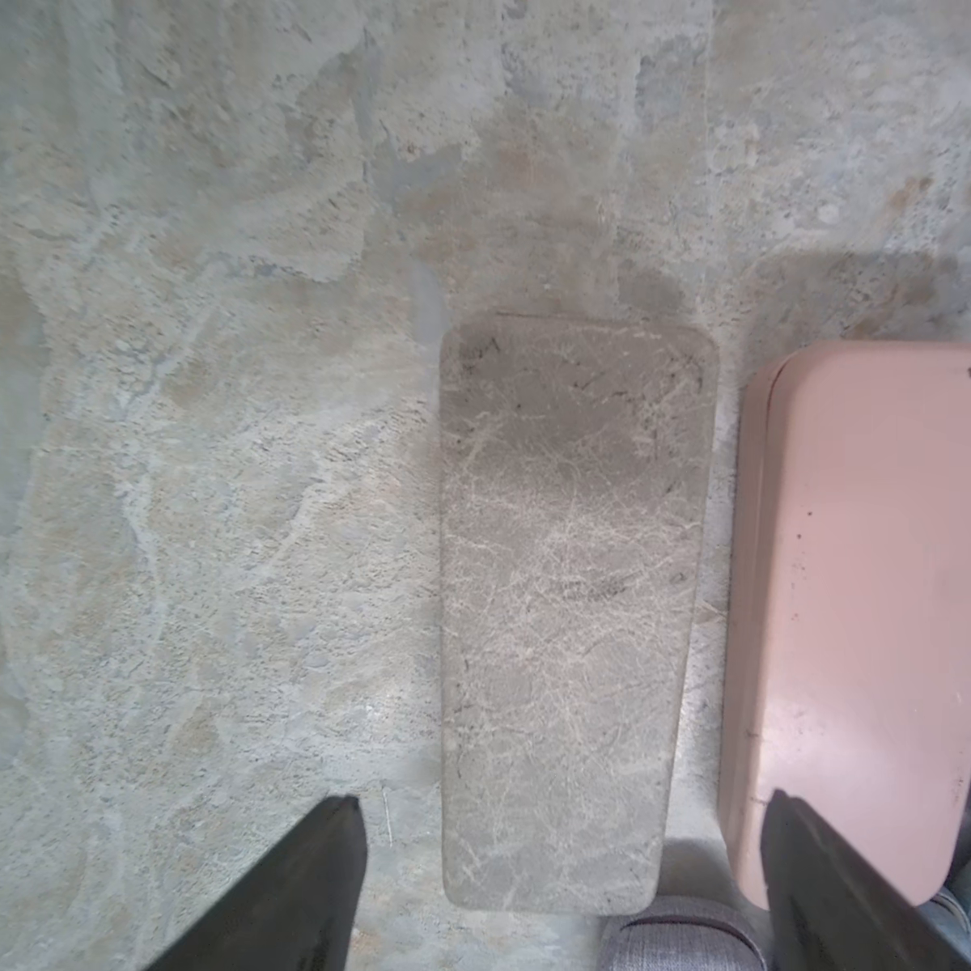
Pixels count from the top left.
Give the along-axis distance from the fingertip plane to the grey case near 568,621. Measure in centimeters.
5.0 cm
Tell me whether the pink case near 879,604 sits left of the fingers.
no
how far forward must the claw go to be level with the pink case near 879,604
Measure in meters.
0.048 m
